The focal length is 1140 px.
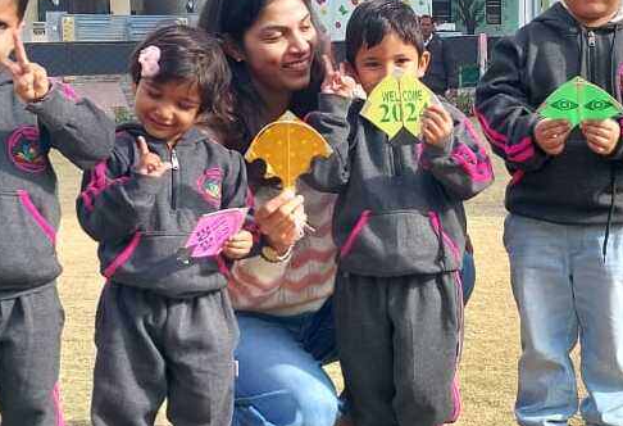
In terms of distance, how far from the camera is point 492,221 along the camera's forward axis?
6590 millimetres

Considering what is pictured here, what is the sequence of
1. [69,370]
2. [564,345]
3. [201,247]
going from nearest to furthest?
[201,247] → [564,345] → [69,370]

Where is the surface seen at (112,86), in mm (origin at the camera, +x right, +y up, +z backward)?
(-2660, 1685, -15196)

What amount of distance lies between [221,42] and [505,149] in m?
0.69

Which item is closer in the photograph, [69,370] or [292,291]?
[292,291]

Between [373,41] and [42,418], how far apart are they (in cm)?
102

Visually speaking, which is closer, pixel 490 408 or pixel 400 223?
pixel 400 223

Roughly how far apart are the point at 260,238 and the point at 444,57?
9.28 m

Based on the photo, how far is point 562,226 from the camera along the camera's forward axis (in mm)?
2563

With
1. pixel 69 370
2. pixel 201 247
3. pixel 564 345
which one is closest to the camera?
pixel 201 247

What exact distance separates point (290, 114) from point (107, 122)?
402 millimetres

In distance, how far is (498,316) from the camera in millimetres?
4210

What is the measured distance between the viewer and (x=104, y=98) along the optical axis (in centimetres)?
1482

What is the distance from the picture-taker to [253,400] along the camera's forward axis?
2.52 meters

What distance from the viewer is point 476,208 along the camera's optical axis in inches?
281

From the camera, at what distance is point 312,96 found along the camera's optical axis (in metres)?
2.67

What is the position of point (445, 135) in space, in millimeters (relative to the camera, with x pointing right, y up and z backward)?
(269, 156, -2308)

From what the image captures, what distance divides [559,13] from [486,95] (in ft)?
0.82

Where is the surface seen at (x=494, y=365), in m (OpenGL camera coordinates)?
(0.56, -0.47, -3.51)

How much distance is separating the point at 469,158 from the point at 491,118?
226mm

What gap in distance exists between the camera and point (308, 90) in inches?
105

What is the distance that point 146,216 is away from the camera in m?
2.23
